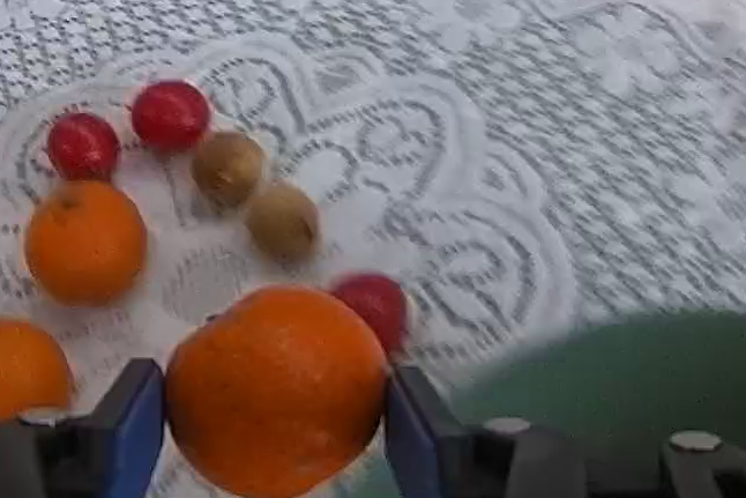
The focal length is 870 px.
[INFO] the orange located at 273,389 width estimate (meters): 0.04
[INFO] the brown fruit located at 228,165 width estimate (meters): 0.03
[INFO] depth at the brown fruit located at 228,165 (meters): 0.32
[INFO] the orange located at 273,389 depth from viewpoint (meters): 0.14
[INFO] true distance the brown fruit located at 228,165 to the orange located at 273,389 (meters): 0.19
